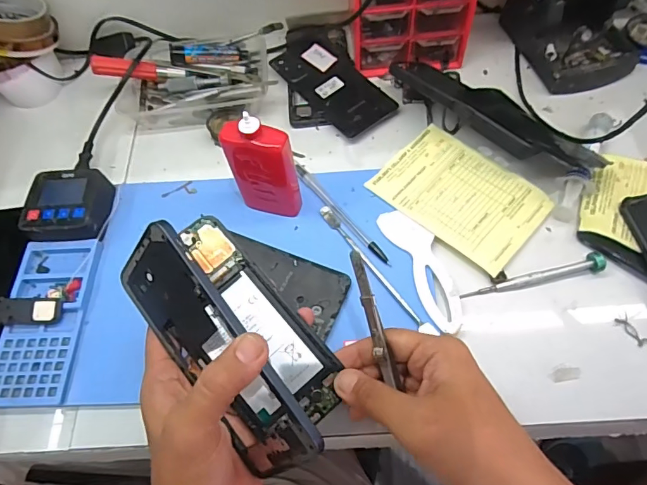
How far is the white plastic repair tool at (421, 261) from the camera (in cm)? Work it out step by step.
Opposite edges: (390, 211), (458, 332)
Actual span parallel to the image plane ≈ 12.3 cm
Apparent span = sqrt((458 - 390)^2 + (332 - 211)^2) = 139 px
Focal length ≈ 450 px
Distance = focal length * actual span / apparent span = 450 * 12.3 / 139 = 39.8 cm
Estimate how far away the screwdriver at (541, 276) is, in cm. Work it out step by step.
Opposite edges: (463, 298), (601, 253)
Actual span parallel to the image plane ≈ 12.5 cm
Apparent span = sqrt((601 - 463)^2 + (298 - 253)^2) = 145 px
Distance = focal length * actual span / apparent span = 450 * 12.5 / 145 = 38.8 cm
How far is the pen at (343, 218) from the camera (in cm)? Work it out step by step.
Opposite edges: (295, 165), (388, 261)
Actual span parallel to the image plane ≈ 12.8 cm
Apparent span = sqrt((388 - 295)^2 + (261 - 165)^2) = 134 px
Distance = focal length * actual span / apparent span = 450 * 12.8 / 134 = 43.0 cm
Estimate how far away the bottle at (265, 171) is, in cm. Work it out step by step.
Opposite edges: (245, 111), (288, 217)
Actual span parallel to the image plane ≈ 10.1 cm
Apparent span = sqrt((288 - 245)^2 + (217 - 111)^2) = 114 px
Distance = focal length * actual span / apparent span = 450 * 10.1 / 114 = 39.9 cm
